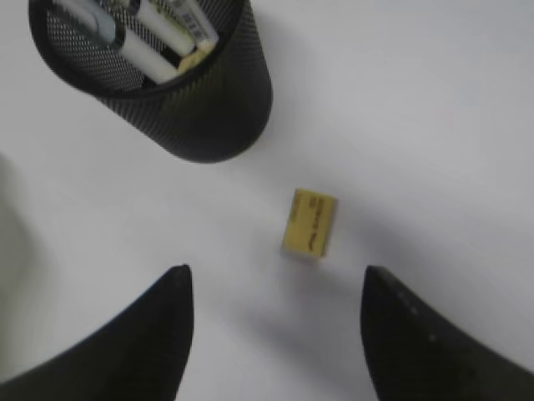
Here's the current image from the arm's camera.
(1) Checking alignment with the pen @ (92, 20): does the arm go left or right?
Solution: Left
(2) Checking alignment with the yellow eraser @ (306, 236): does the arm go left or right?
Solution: Right
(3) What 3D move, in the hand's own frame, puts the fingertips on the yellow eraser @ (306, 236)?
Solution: Right 2 centimeters, down 3 centimeters and forward 9 centimeters
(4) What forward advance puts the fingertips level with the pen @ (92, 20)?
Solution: Around 7 centimeters
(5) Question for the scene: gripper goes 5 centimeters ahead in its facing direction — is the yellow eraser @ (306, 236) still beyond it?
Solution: Yes
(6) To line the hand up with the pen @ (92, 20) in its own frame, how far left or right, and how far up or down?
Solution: Left 7 centimeters and up 8 centimeters
